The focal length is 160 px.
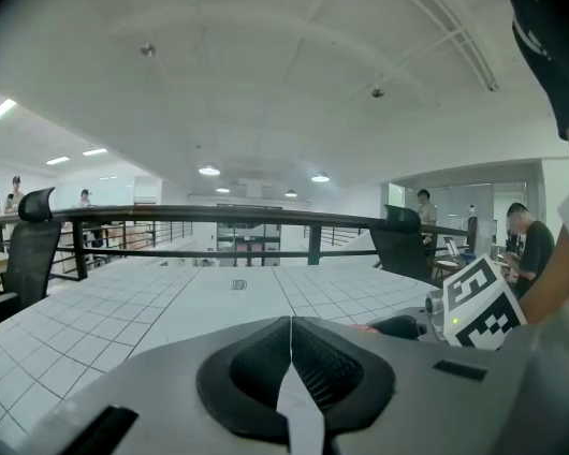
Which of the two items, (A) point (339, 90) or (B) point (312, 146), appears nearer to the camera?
(A) point (339, 90)

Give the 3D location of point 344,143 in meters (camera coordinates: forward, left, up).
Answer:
(4.102, -1.640, 2.369)

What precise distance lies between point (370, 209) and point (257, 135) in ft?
11.945

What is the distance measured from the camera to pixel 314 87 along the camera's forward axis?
2.410 m

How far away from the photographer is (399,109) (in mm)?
2522

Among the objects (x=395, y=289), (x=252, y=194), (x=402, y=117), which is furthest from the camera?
(x=252, y=194)

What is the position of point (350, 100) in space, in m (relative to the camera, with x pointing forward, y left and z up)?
(2.593, -1.264, 2.510)

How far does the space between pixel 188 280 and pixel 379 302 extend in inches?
23.35

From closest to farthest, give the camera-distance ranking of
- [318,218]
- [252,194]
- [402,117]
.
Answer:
[318,218]
[402,117]
[252,194]

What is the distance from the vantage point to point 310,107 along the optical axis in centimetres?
294.0

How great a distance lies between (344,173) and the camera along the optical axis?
15.464 feet

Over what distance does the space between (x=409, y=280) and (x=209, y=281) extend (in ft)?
2.418

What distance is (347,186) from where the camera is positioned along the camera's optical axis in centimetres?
469.1

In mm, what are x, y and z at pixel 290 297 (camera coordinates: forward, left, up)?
(416, -16, -191)

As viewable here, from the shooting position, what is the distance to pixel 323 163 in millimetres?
5227

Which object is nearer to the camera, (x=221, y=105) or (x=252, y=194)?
(x=221, y=105)

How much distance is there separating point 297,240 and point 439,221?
530.4 cm

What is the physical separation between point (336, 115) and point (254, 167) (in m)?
3.291

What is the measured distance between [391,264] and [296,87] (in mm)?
3247

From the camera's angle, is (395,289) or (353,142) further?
(353,142)

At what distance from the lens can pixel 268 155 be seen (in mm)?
4859

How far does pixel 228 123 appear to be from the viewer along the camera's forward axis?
11.213 ft

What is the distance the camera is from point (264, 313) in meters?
0.333
